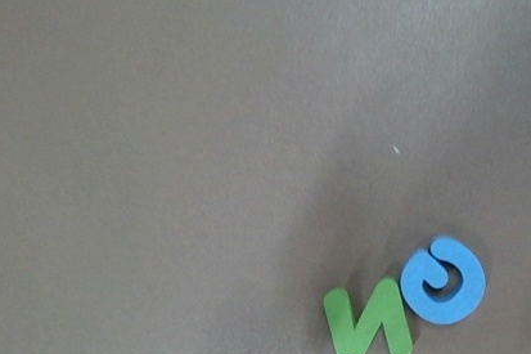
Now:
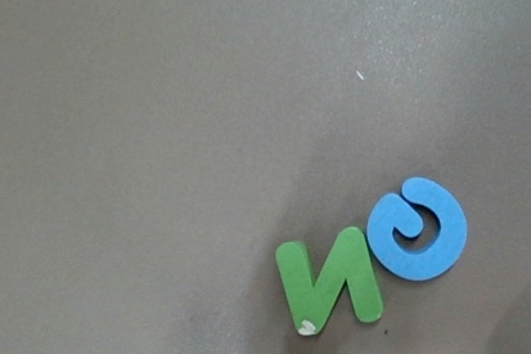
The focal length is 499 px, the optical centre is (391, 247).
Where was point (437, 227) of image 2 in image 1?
[460, 280]
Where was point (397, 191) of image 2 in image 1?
[427, 249]
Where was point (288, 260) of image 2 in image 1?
[334, 305]
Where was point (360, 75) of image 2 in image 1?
[396, 149]
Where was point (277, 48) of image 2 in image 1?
[326, 126]
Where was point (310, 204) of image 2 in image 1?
[352, 257]
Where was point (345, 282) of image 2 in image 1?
[381, 324]
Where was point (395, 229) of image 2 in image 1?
[424, 282]
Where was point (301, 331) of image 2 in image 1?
out of view
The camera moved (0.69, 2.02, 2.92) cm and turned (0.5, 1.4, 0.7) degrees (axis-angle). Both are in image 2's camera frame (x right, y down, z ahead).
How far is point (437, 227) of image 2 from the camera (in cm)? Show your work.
Match in image 1: (460, 280)
Lens distortion: small
With the camera's turn undone = (460, 280) rotated by (-0.5, -1.4, -0.7) degrees = (448, 283)
Shift in y = 283 − 227 = 56 px
Pixels from centre = 283 − 247 = 36 px
Depth = (focal length × move down − pixels from centre × move ahead) ÷ shift = (499 × 2.02 − 36 × 2.92) ÷ 56 = (1007.98 − 105.12) ÷ 56 = 902.86 ÷ 56 = 16.1 cm
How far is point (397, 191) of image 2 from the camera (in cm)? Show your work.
Match in image 1: (427, 249)
Lens distortion: small
With the camera's turn undone = (427, 249) rotated by (-0.5, -1.4, -0.7) degrees = (415, 253)
Shift in y = 253 − 191 = 62 px
Pixels from centre = 253 − 247 = 6 px
Depth = (focal length × move down − pixels from centre × move ahead) ÷ shift = (499 × 2.02 − 6 × 2.92) ÷ 62 = (1007.98 − 17.52) ÷ 62 = 990.46 ÷ 62 = 16.0 cm
